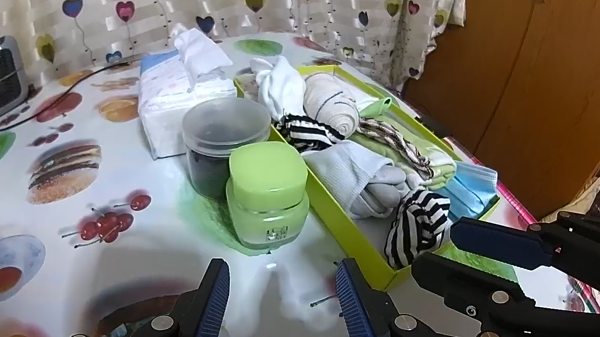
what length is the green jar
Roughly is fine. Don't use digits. seven centimetres
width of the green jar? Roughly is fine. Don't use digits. five centimetres
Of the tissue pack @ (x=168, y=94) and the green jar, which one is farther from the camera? the tissue pack
